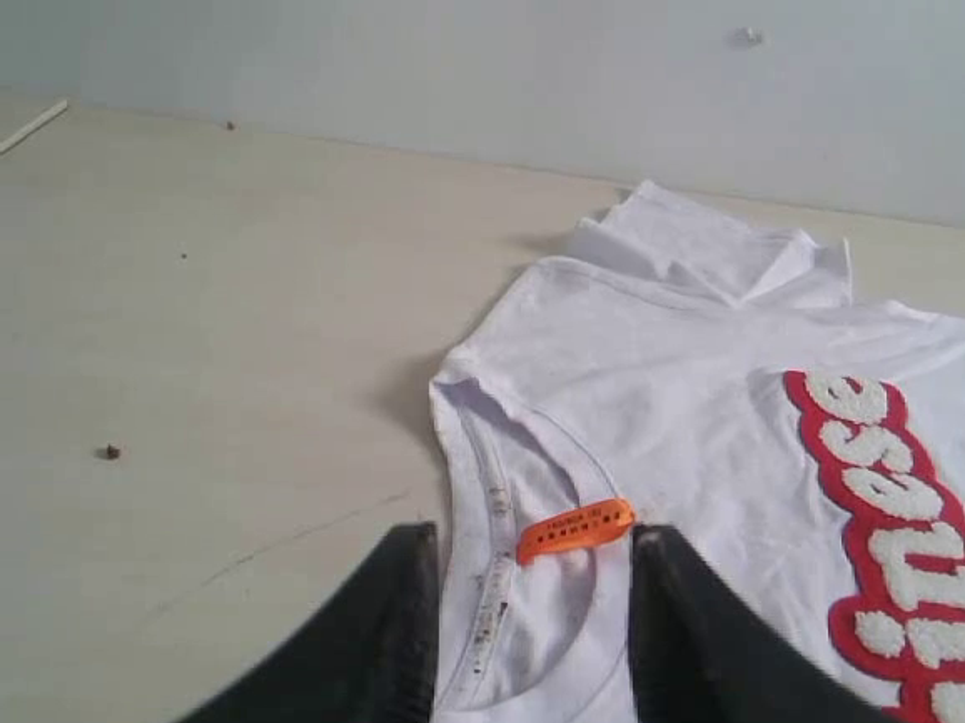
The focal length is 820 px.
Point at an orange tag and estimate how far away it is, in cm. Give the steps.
Location: (576, 530)
Endpoints: (516, 549), (634, 512)
Size in pixels = √((634 - 516)² + (549 - 512)²) = 124 px
Real size ≈ 5.1 cm
Depth = focal length · real size / size in pixels = 820 · 5.1 / 124 = 33.7 cm
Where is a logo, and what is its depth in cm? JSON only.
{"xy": [927, 551], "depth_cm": 37.0}
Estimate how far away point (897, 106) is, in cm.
64.2
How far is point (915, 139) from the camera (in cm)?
65.8
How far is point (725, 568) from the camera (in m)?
0.349
